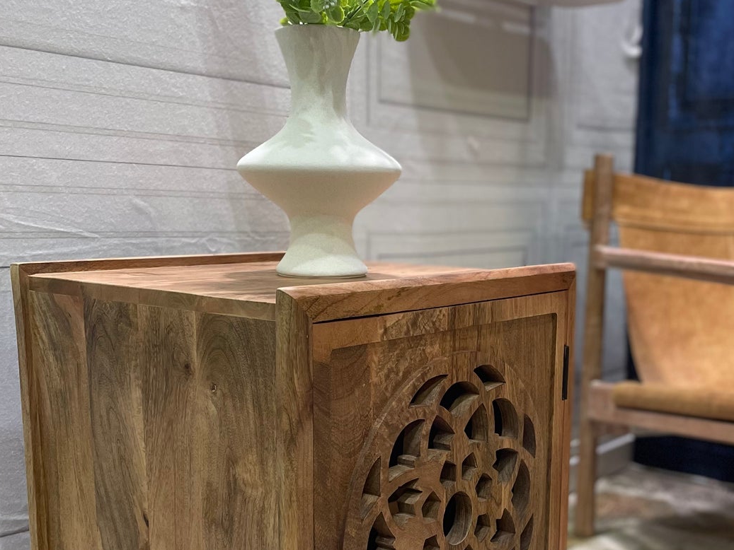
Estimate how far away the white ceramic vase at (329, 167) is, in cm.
103.6
